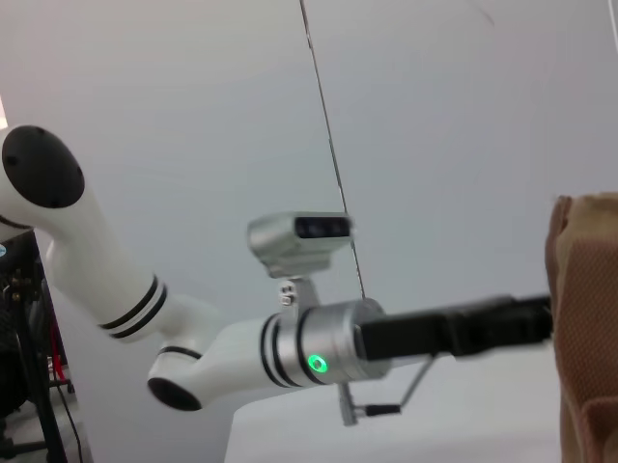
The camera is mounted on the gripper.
Depth comparison of point (465,262) and point (498,420): the farther is point (465,262).
Judging by eye, point (488,250) is 80.9 cm from the camera.
The 3D distance between point (366,165) and point (208,86) comes to 23.3 cm.
The distance from the camera to point (6,336) comes out to 167.5 cm.
Seen from the camera, point (208,86) lies at a depth of 76.5 cm.
Of point (25,215) and point (366,165), the lower depth value goes to point (25,215).
Straight-line distance, point (498,420) to point (488,250): 27.5 cm.
